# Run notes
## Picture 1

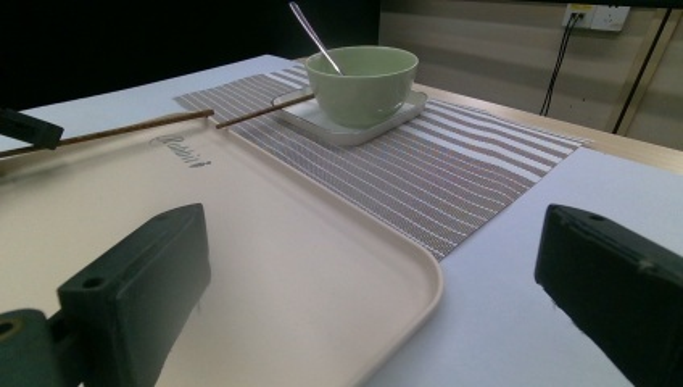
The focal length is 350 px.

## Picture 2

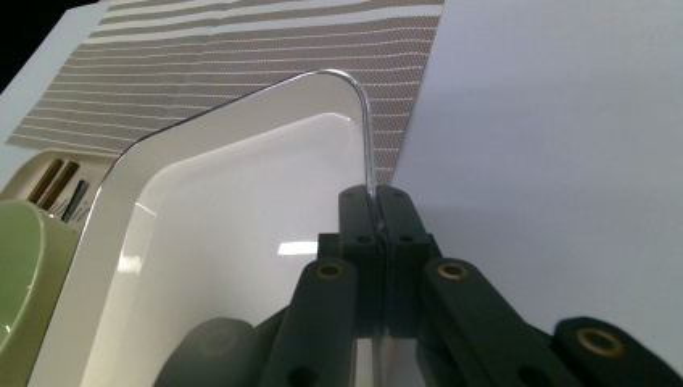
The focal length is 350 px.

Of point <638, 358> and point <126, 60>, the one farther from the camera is point <126, 60>.
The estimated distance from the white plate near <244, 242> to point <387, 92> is 13 cm.
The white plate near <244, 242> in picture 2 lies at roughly 20 cm from the camera.
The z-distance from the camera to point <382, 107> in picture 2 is 22 cm.
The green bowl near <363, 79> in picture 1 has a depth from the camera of 32 cm.
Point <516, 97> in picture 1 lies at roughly 133 cm from the camera.
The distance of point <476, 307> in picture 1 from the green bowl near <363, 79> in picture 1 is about 22 cm.
